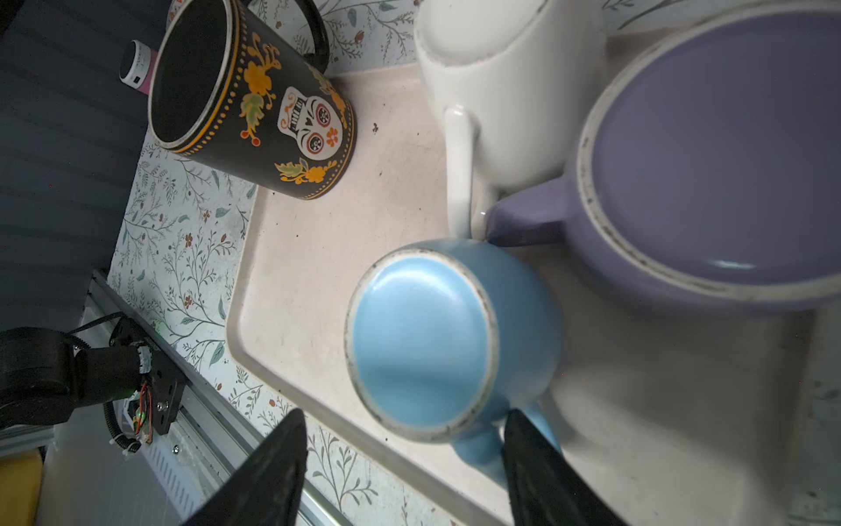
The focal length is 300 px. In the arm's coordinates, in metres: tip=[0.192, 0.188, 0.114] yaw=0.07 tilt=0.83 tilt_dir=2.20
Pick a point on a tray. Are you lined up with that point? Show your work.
Tray: at (318, 228)
Going straight down, the gripper lands at: (402, 424)
Offset right in the image ~ -0.146 m
Offset up in the image ~ 0.109 m
Image right, in the arm's axes = (cos(yaw), sin(yaw)) = (cos(0.07), sin(0.07)) = (0.998, 0.070)
Image up, in the arm's axes = (-sin(yaw), cos(yaw)) = (-0.070, 0.998)
Move = offset right * image right + offset up * image up = -0.146 * (0.998, 0.070) + 0.109 * (-0.070, 0.998) = (-0.153, 0.099) m
Goal = tip + move = (0.192, 0.188) + (-0.153, 0.099) = (0.039, 0.287) m
Length of the move = sqrt((-0.153)**2 + 0.099**2) = 0.182 m
Lined up (within 0.02 m)? 0.182 >= 0.02, so no
